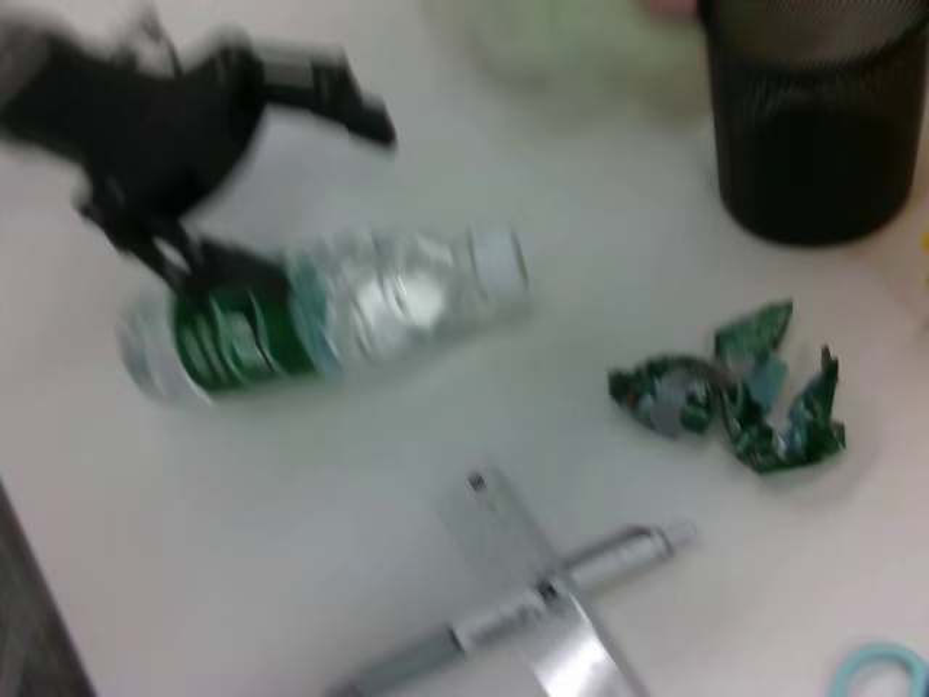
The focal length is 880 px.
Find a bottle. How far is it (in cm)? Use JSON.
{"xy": [372, 298], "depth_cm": 37.4}
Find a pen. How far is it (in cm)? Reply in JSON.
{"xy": [633, 551], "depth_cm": 31.9}
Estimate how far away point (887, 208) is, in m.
0.365
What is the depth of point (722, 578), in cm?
31.4
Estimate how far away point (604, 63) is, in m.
0.475
